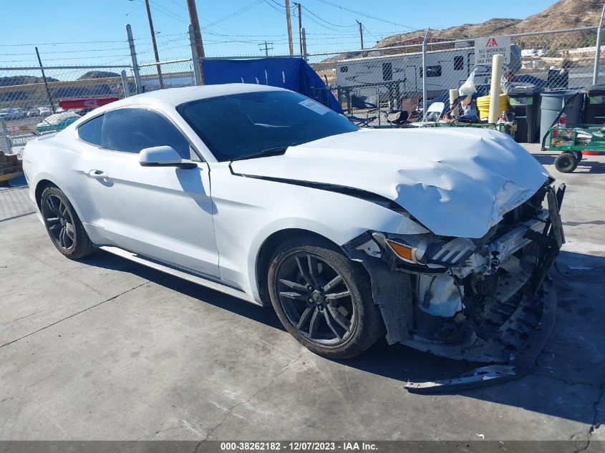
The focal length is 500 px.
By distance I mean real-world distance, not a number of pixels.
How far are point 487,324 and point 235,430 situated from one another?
5.25 ft

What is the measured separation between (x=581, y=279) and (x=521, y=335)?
1275 millimetres

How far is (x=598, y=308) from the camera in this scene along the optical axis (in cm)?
354

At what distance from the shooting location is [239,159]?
3.51m

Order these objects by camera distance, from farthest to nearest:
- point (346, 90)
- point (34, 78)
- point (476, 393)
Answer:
1. point (346, 90)
2. point (34, 78)
3. point (476, 393)

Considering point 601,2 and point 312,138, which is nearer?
point 312,138

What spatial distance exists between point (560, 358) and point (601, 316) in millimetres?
706

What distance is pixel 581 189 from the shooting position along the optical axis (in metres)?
6.52

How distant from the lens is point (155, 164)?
3709 mm

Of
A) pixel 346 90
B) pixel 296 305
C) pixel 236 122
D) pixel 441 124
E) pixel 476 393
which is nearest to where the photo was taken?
pixel 476 393

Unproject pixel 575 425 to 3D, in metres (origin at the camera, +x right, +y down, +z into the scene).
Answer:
(1.35, 0.99, 2.46)

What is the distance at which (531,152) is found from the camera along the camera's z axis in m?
9.30

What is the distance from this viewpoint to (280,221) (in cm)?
299

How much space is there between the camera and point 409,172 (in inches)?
111

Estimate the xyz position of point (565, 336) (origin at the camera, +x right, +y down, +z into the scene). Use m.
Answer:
(1.71, 0.72, 3.22)

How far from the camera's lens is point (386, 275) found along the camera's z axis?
270cm

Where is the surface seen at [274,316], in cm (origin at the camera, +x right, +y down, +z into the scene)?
(-21, 69, 381)

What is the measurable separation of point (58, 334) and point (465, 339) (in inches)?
118

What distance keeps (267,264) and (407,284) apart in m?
0.97

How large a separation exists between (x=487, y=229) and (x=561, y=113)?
6236 mm

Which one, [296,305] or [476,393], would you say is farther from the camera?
[296,305]

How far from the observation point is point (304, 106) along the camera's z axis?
4402mm

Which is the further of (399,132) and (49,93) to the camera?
(49,93)
